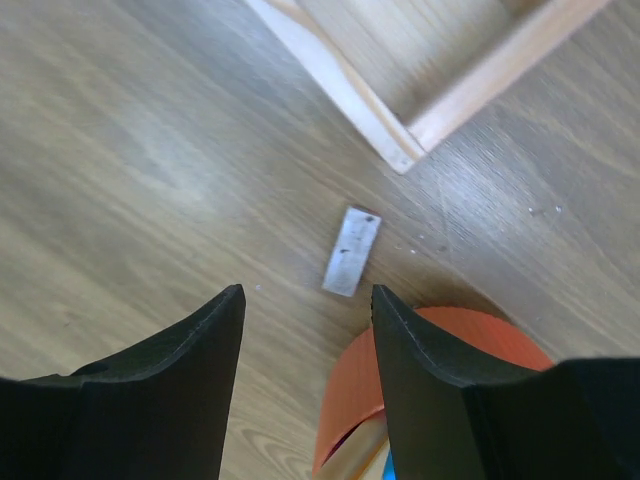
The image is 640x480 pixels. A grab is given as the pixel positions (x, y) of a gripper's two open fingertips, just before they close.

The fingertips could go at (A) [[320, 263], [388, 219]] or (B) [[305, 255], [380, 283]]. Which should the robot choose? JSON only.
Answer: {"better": "B", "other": "slips"}

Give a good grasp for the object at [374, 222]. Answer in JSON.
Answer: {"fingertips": [[318, 238], [382, 260]]}

